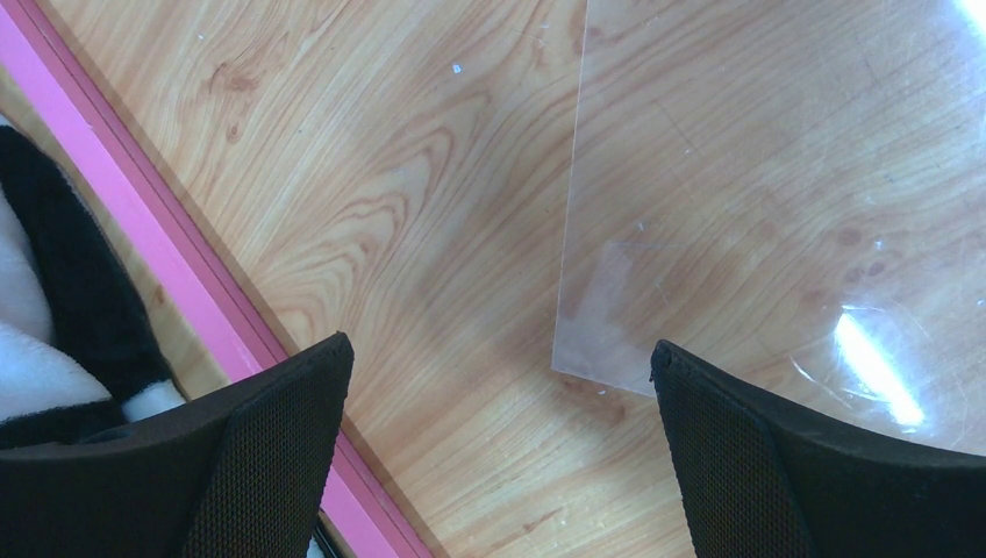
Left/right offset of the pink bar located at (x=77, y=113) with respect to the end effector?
Should be 0.174 m left.

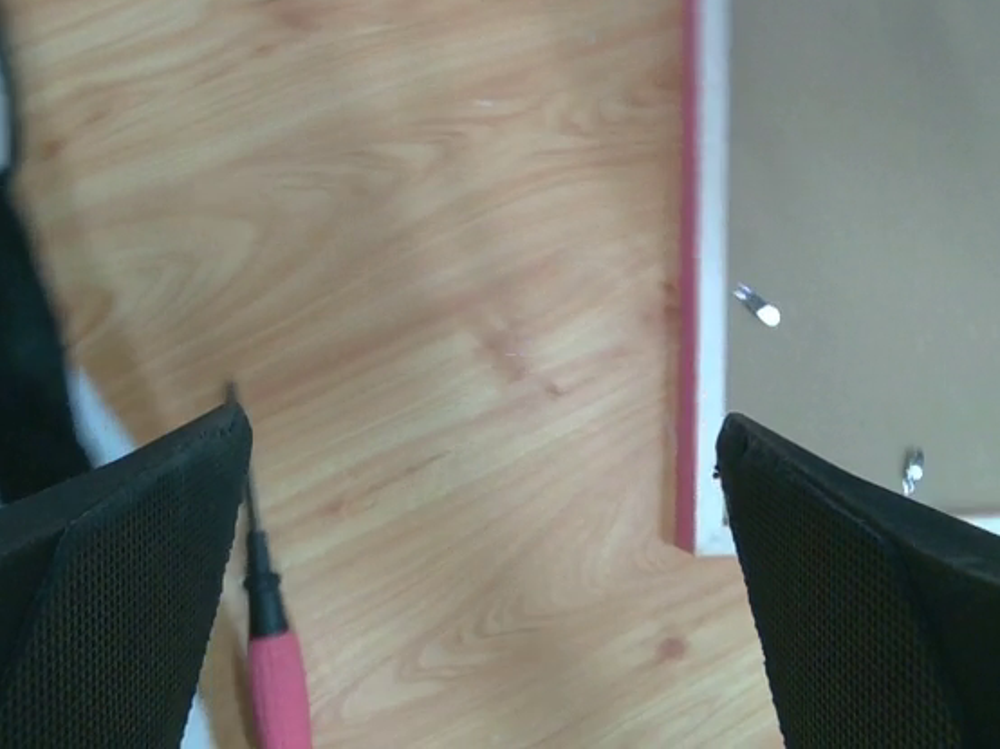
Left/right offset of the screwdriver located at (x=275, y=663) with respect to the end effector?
Should be 0.085 m left.

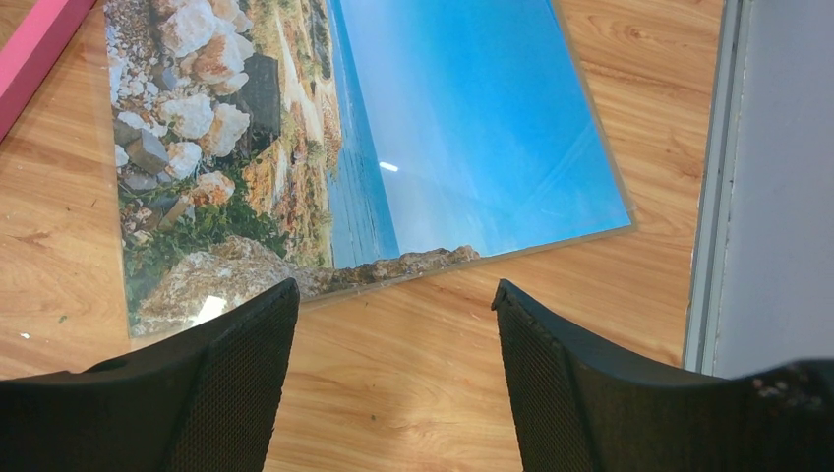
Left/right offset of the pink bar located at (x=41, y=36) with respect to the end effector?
Should be 0.289 m left.

